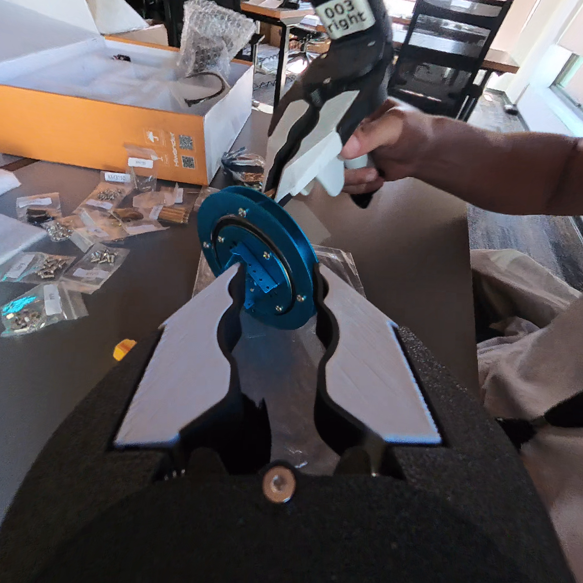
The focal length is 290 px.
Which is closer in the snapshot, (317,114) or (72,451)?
(72,451)

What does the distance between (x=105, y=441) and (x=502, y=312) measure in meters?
0.529

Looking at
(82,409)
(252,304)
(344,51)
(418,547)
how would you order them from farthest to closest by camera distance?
1. (344,51)
2. (252,304)
3. (82,409)
4. (418,547)

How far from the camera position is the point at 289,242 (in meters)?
0.160

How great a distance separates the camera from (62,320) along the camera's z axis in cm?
23.8

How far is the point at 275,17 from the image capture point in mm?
2106

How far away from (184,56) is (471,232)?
6.282ft

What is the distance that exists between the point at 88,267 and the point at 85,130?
0.655ft

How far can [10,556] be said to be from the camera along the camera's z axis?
0.146ft

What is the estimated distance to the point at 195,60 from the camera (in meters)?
0.480

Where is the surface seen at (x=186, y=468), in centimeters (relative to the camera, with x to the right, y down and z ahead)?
(-2.4, 4.0, 6.6)

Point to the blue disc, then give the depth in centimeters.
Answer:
(257, 262), 18.4 centimeters

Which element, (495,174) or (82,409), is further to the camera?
(495,174)

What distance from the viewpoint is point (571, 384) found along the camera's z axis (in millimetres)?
246

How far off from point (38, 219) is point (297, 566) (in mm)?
401

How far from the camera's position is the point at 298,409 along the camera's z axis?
0.222 meters

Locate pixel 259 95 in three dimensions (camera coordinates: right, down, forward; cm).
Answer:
(-34.3, -201.5, 305.1)

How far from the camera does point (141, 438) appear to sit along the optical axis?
61 millimetres
